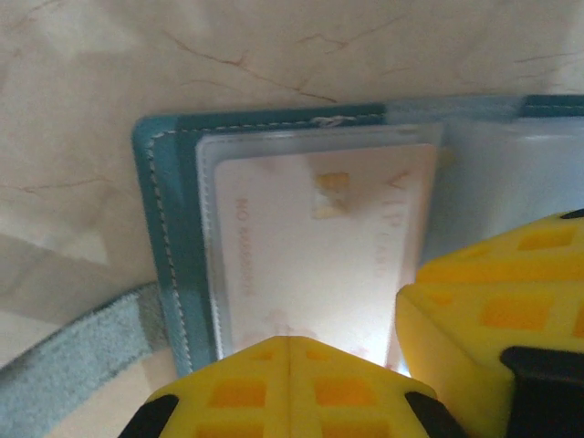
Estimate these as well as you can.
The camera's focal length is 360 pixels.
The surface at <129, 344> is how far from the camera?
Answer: about 9.5 cm
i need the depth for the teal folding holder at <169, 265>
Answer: about 8.8 cm
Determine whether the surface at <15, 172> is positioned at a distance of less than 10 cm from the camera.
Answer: yes
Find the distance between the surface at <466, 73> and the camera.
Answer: about 9.4 cm
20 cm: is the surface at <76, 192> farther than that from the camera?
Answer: no
